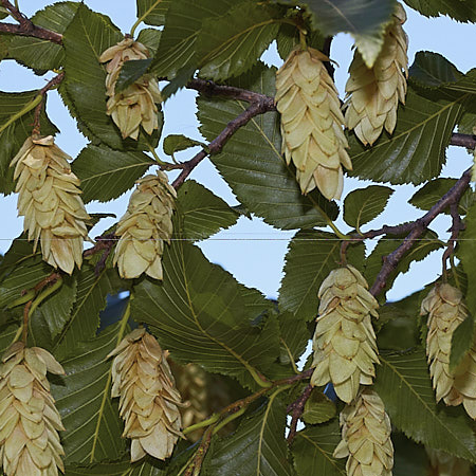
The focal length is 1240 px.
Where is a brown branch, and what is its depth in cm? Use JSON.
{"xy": [419, 231], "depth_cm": 38.4}
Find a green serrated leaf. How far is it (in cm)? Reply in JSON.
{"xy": [260, 160], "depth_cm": 38.5}
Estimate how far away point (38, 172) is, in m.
0.341
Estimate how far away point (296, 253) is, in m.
0.396
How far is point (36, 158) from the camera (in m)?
0.343
